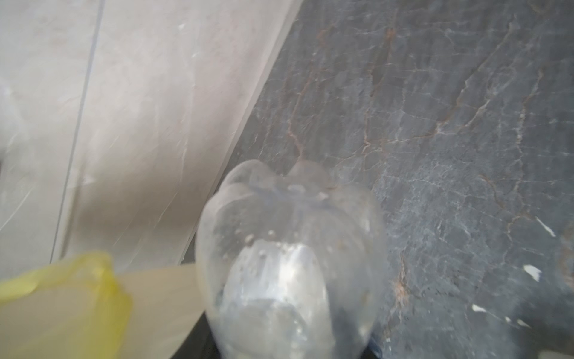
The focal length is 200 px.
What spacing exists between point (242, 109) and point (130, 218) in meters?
0.296

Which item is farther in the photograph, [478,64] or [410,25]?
[410,25]

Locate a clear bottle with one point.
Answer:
(291, 248)

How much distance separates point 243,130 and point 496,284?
1.237 feet

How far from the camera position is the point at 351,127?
257 millimetres

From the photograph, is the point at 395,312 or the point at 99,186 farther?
the point at 99,186

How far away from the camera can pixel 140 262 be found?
0.463m

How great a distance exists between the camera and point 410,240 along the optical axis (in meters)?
0.206

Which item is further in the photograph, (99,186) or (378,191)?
(99,186)

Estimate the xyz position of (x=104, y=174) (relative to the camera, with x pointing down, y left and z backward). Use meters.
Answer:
(-0.007, 0.273, -0.324)

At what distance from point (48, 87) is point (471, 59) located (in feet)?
1.501

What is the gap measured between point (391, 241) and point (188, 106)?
354 mm

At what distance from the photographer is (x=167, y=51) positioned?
289 millimetres

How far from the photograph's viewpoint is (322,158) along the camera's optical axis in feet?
0.917

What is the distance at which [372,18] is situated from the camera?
0.831 feet

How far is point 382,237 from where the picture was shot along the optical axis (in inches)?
8.76

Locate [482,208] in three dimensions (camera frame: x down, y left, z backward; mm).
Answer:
(23, -182, -176)

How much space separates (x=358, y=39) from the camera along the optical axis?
0.860ft
